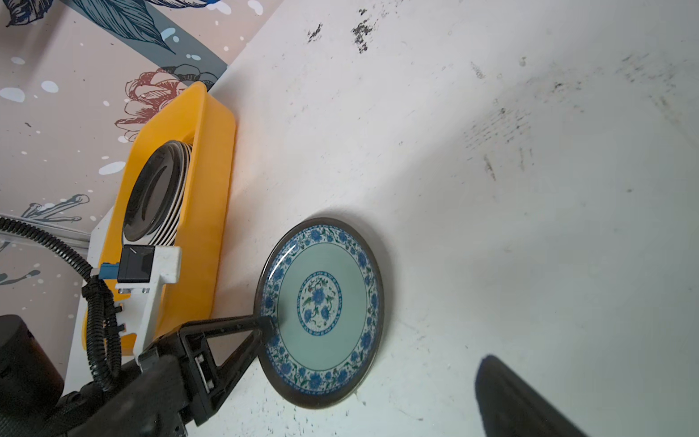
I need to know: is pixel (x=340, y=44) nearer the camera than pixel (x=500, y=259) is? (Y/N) N
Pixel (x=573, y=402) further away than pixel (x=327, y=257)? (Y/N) N
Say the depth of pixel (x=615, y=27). Around 0.210 meters
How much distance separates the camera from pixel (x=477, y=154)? Around 0.242 meters
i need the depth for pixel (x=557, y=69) Around 0.224 meters
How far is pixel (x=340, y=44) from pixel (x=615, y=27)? Around 0.264 meters
